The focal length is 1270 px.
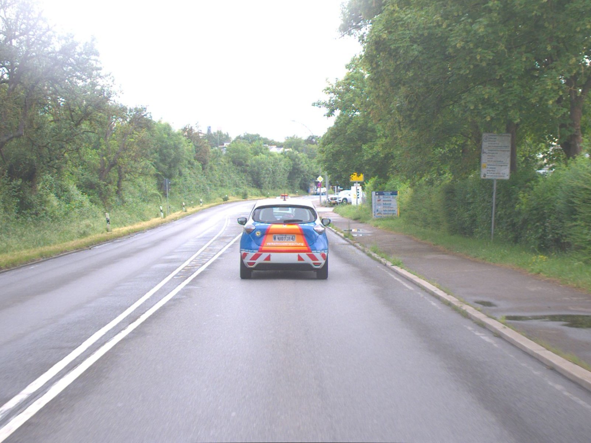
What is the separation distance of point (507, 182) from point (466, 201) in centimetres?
973

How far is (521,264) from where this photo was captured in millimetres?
25352

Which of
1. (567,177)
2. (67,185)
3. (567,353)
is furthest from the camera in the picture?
(67,185)

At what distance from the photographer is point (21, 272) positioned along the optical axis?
2614 cm

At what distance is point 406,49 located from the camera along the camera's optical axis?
30359 mm

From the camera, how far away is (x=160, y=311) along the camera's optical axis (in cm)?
1610

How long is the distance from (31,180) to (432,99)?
26193 millimetres

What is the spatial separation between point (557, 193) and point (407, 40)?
5.20 meters

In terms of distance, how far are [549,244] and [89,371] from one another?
66.3ft

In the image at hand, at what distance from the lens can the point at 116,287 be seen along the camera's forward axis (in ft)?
68.4

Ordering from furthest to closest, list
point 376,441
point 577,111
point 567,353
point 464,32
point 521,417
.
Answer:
point 577,111 → point 464,32 → point 567,353 → point 521,417 → point 376,441

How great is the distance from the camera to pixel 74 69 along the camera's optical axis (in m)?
45.7

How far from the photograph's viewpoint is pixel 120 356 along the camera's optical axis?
452 inches

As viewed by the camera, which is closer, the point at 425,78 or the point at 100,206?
the point at 425,78

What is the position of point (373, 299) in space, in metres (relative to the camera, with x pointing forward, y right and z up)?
(18.55, 1.14, -1.13)

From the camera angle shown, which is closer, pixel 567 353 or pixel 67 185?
pixel 567 353

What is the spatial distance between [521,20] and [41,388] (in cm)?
2544

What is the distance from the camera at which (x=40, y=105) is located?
4285 centimetres

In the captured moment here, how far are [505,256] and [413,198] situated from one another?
34.3m

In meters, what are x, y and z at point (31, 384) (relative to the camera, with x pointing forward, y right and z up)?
(9.86, -2.06, -1.26)

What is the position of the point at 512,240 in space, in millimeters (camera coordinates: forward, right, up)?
(31638, 5431, -462)

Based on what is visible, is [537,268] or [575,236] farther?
[575,236]

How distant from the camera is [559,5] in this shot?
99.6 feet
